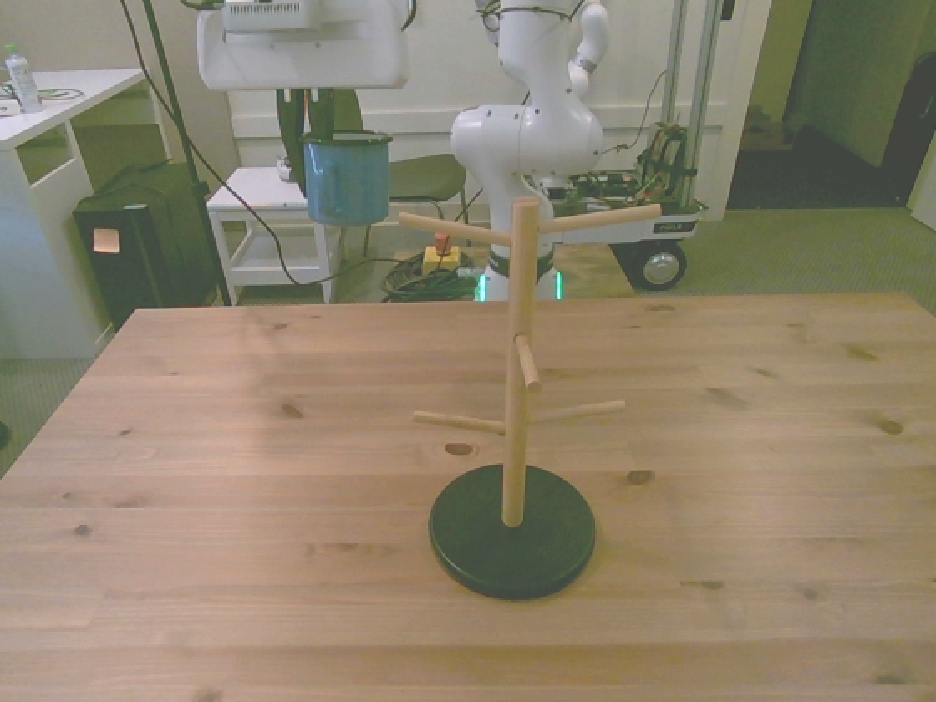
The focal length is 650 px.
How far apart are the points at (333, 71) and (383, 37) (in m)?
0.055
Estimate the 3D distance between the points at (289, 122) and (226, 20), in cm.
10.4
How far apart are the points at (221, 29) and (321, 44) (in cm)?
10.1
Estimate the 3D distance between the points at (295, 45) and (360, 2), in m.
0.072
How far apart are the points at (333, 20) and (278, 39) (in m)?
0.055
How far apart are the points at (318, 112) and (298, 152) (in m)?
0.043
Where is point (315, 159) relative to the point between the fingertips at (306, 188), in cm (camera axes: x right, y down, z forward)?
1.1, -2.3, -1.7
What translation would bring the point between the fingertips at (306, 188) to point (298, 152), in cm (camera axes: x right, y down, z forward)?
-0.4, -2.9, -2.0
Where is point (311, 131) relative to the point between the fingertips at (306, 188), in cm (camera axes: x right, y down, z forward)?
1.0, -4.6, -3.0
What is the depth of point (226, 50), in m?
0.603
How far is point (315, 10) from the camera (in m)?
0.570
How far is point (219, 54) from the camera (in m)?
0.605
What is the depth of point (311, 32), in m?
0.581
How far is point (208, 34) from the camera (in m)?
0.600
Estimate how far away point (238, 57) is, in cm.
60.2
